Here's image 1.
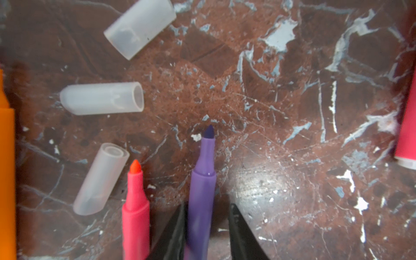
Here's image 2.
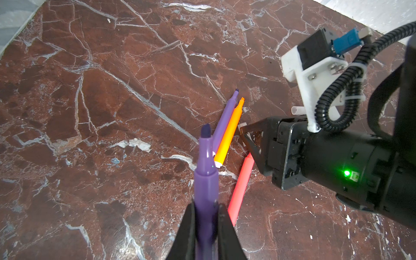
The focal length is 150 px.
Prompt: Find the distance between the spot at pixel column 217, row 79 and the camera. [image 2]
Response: The depth is 26.9 cm.

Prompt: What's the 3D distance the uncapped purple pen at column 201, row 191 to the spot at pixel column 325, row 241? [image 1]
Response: Close to 10.3 cm.

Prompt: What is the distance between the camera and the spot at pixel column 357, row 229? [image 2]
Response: Maybe 25.1 cm.

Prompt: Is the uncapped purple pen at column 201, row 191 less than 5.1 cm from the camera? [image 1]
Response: No.

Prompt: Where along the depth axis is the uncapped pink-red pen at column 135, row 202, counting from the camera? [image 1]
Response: Approximately 8.4 cm.

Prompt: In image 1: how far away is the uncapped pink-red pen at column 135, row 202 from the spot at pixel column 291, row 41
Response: It comes to 13.0 cm.

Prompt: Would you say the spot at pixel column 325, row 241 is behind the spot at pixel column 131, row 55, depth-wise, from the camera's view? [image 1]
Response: Yes.

